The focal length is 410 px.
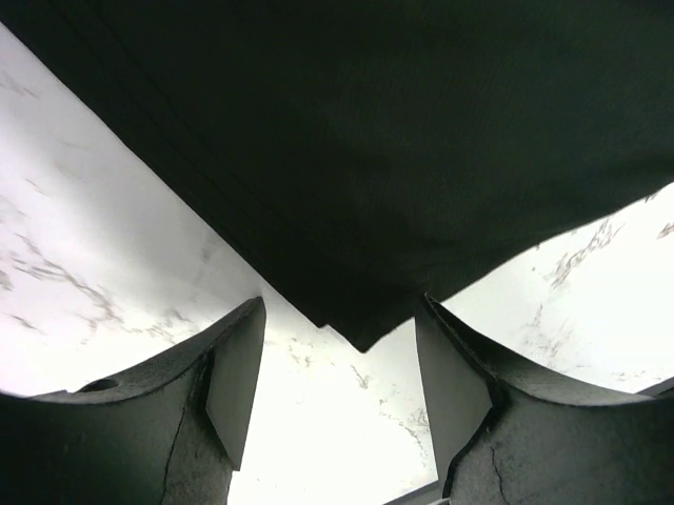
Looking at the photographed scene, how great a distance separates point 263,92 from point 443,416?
9.8 cm

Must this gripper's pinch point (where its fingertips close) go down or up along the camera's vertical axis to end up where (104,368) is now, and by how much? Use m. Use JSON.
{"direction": "down", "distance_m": 0.026}

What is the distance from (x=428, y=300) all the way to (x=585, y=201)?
0.219 ft

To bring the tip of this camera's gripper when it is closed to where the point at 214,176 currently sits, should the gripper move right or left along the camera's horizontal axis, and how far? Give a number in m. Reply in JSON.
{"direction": "left", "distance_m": 0.035}

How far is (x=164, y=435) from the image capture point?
2.69 inches

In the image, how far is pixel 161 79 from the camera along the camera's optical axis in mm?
99

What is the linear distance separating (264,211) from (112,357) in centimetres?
8.7

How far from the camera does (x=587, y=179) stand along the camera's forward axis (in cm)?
14.0

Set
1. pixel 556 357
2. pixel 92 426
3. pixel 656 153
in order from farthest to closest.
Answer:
pixel 556 357
pixel 656 153
pixel 92 426

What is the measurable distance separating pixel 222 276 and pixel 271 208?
0.032 metres

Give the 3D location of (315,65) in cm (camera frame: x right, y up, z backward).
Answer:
(-0.7, 4.8, -10.4)

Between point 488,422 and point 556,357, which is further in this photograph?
point 556,357

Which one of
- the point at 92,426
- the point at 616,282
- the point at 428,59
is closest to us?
the point at 92,426

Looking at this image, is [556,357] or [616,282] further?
[556,357]

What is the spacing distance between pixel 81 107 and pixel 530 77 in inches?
4.69

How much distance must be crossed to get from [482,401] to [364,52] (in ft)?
0.283

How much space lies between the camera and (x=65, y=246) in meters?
0.123

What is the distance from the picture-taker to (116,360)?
15.6cm

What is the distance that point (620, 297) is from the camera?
18.9 cm

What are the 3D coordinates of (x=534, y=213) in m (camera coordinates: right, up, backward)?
(0.068, 0.015, -0.146)

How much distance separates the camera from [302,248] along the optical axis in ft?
0.453

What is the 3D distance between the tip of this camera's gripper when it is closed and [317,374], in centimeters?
5.0

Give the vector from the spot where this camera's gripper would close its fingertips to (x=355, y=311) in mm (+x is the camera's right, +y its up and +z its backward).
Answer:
(6, -4, -10)

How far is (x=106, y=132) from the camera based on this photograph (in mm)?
105

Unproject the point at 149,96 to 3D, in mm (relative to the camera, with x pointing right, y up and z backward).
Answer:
(-48, 39, -101)

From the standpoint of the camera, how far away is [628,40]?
0.114m

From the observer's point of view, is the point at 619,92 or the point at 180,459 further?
the point at 619,92
